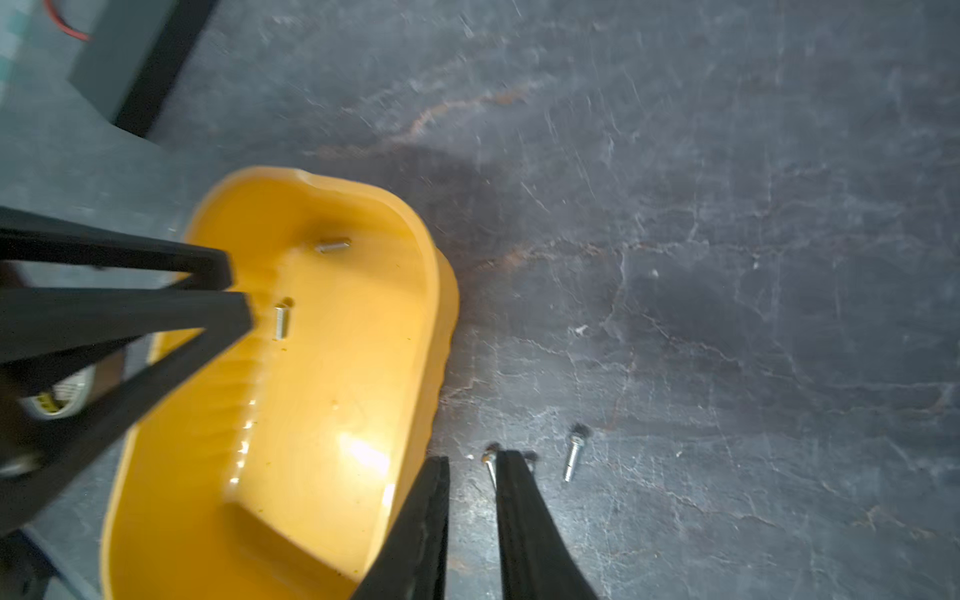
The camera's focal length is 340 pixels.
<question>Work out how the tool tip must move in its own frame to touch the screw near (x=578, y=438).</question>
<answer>right by 2.2 inches; down by 2.4 inches; forward by 2.6 inches</answer>
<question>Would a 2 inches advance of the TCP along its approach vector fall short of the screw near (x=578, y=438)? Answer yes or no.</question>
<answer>yes</answer>
